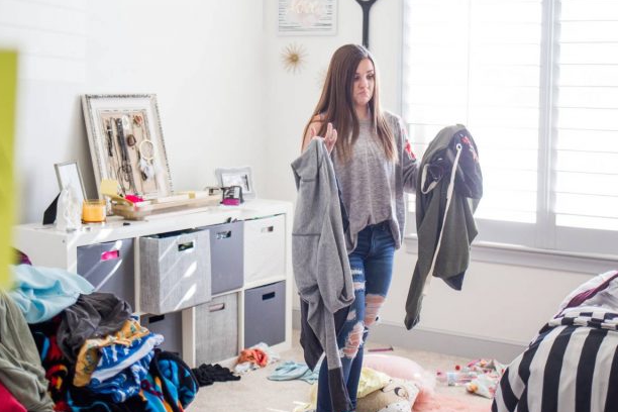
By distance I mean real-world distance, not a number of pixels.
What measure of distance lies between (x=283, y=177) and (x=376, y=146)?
1.90m

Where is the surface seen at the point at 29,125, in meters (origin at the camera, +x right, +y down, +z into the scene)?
(-1.20, -0.35, 3.66)

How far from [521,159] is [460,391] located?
1.19 meters

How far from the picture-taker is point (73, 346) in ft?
7.76

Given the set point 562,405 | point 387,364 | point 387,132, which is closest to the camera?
point 562,405

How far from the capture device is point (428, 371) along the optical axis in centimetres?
414

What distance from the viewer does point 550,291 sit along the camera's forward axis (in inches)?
164

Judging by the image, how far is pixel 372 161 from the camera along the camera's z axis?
124 inches

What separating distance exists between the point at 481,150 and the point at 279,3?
1.55 m

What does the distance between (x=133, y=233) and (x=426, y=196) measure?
1280 millimetres

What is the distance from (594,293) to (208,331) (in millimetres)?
1878

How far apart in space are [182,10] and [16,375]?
107 inches

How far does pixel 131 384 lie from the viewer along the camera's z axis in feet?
7.77

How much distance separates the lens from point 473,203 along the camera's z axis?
377cm

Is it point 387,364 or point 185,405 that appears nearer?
point 185,405

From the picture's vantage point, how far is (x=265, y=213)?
4300mm

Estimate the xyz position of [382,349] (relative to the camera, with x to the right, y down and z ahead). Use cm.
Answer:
(39, 77, 451)

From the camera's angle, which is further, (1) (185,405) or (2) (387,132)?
(2) (387,132)

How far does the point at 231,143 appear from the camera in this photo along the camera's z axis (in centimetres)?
483

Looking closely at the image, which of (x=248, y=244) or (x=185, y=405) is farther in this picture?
(x=248, y=244)

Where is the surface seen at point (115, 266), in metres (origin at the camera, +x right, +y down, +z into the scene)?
(-0.81, 0.25, 3.59)

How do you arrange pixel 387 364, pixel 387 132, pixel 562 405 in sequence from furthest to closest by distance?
1. pixel 387 364
2. pixel 387 132
3. pixel 562 405

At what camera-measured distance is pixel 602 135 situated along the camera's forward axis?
3.95 m
